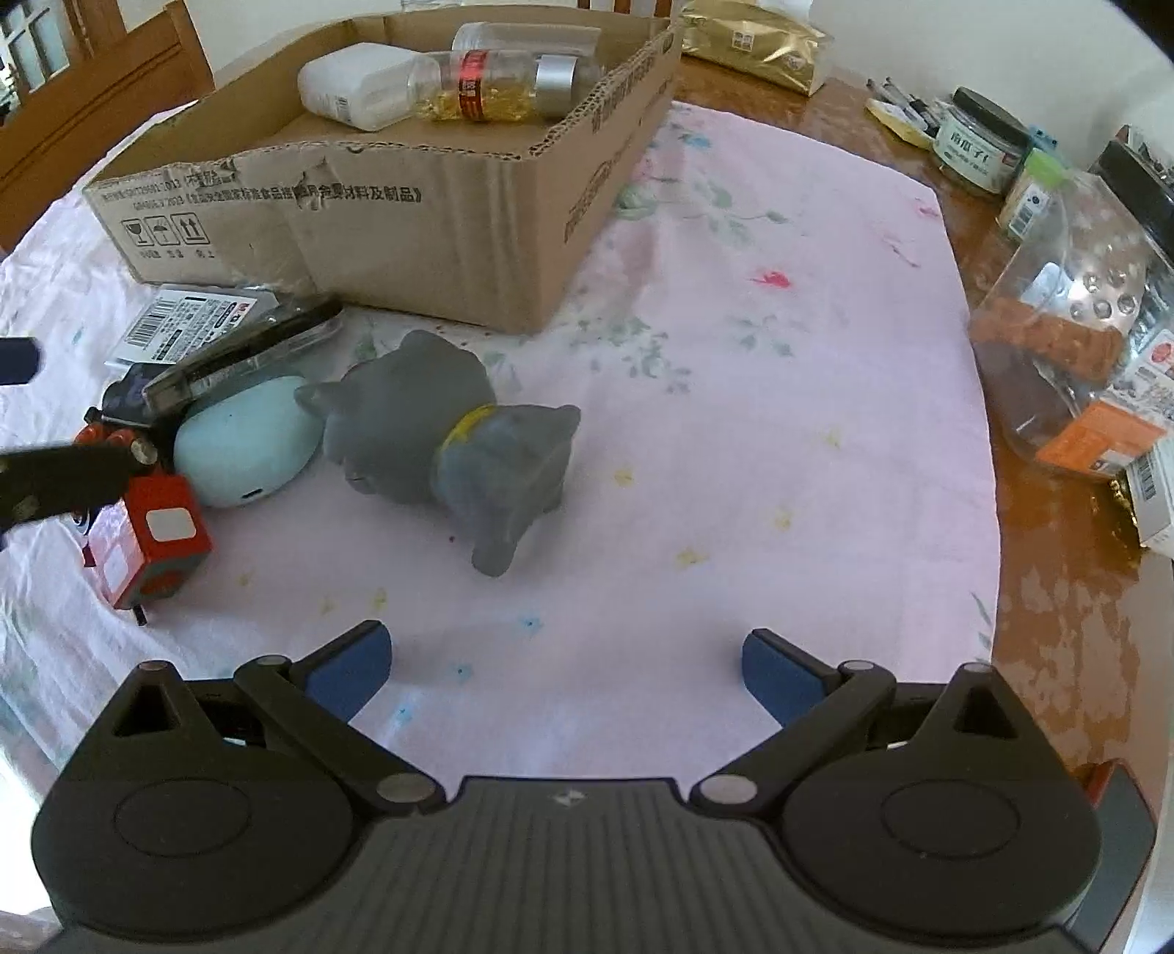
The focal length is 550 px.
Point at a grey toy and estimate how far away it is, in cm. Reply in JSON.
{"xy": [417, 428], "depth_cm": 13.6}
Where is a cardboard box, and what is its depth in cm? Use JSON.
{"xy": [475, 223], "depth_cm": 14.7}
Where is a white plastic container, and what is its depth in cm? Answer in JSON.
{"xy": [356, 84], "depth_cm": 22.4}
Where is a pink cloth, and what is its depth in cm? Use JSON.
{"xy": [760, 349], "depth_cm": 19.9}
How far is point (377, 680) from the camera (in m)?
0.120
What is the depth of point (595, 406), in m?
0.184
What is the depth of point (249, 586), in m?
0.154
